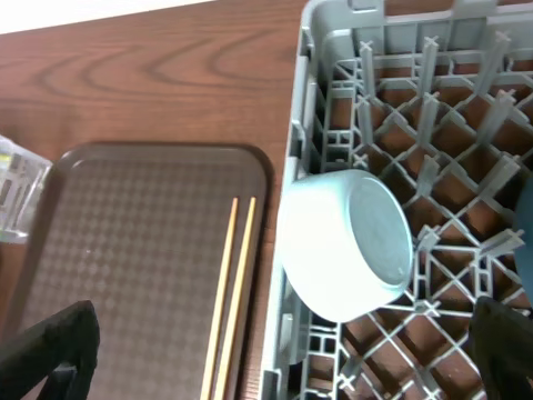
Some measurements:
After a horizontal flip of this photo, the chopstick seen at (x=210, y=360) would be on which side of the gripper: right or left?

right

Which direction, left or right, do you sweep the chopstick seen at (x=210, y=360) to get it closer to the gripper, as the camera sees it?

right

